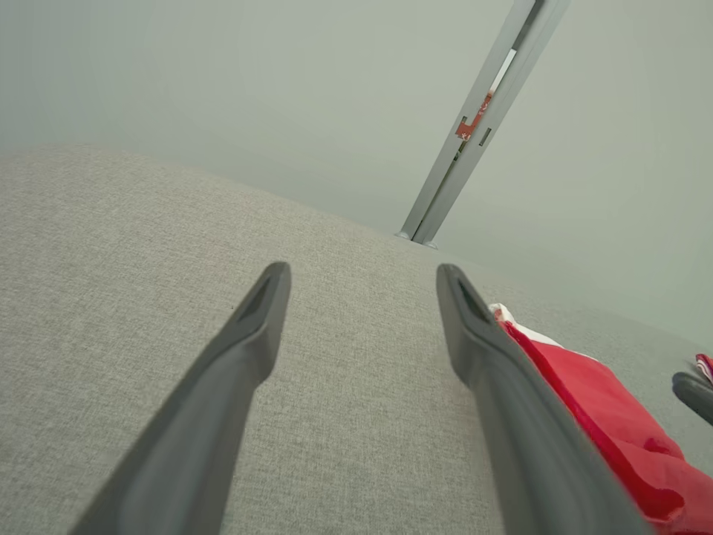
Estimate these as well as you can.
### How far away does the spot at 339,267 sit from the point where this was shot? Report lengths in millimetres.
Approximately 343 mm.

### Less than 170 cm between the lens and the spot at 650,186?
Yes.

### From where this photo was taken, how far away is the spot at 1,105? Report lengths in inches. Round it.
Approximately 26 in.

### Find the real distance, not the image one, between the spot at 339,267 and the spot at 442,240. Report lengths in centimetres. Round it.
Approximately 50 cm.

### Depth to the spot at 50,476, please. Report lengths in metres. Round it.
Approximately 0.15 m.

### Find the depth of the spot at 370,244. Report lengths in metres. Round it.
Approximately 0.41 m.

